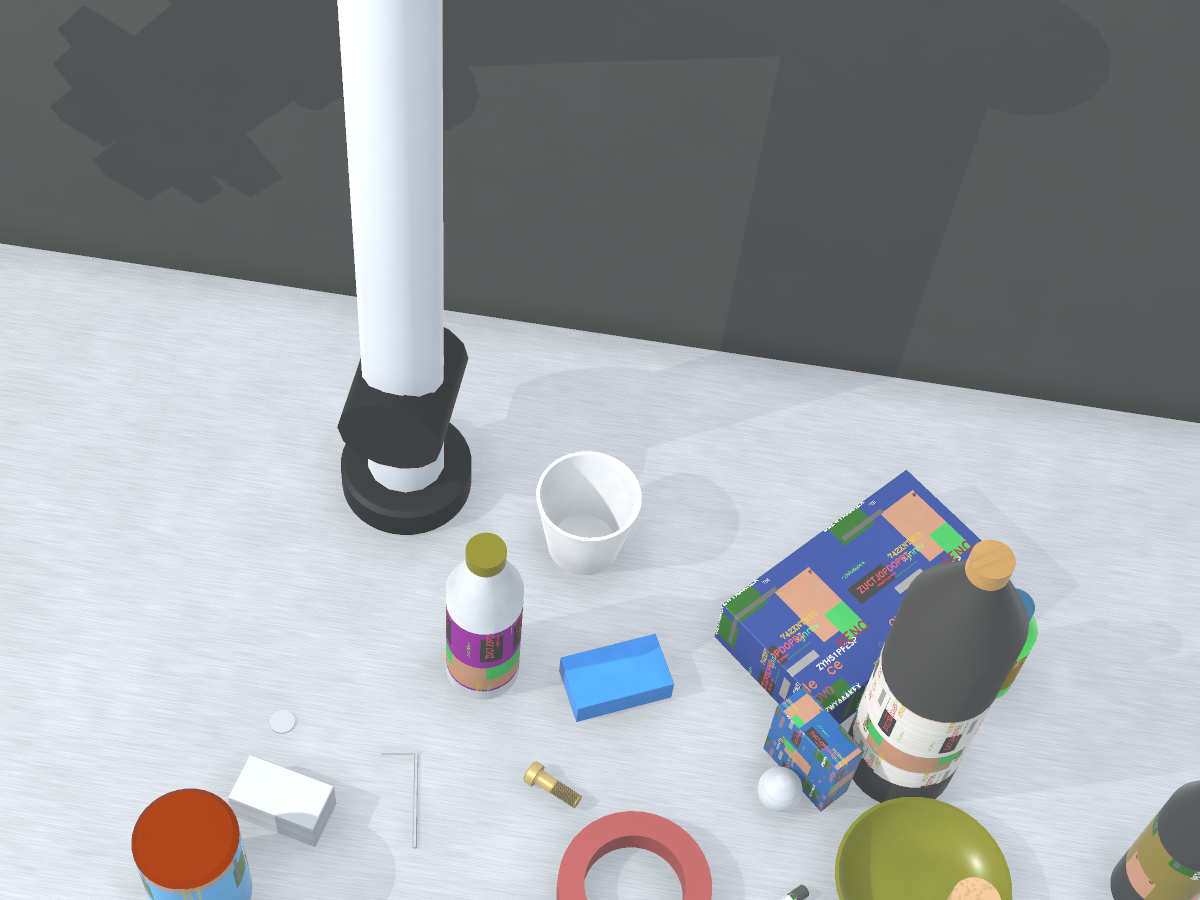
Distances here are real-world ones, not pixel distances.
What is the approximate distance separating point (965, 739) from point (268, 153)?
2.418ft

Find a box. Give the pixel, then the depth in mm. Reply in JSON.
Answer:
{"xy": [813, 748], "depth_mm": 1403}

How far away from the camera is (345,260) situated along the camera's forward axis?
1661mm

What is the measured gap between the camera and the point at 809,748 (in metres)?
1.409

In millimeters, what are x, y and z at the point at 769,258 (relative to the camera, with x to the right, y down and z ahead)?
(144, -162, 1581)

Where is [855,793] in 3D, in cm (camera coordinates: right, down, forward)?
(20.0, 26.9, 146.5)

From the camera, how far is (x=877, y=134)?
1.443m

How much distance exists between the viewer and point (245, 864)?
1.340m

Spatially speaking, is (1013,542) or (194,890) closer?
(194,890)

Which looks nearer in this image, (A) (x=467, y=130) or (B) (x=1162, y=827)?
(B) (x=1162, y=827)

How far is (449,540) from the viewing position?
1567 millimetres

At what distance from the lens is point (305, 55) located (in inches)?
57.36

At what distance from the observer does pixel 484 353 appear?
1.677 metres

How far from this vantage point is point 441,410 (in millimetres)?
1454

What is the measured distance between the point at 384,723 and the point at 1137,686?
2.018ft

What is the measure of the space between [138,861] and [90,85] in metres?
0.633

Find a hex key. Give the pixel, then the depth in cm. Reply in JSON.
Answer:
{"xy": [415, 788], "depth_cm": 143.9}

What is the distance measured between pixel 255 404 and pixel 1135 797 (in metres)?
0.805

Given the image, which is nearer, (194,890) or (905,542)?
(194,890)
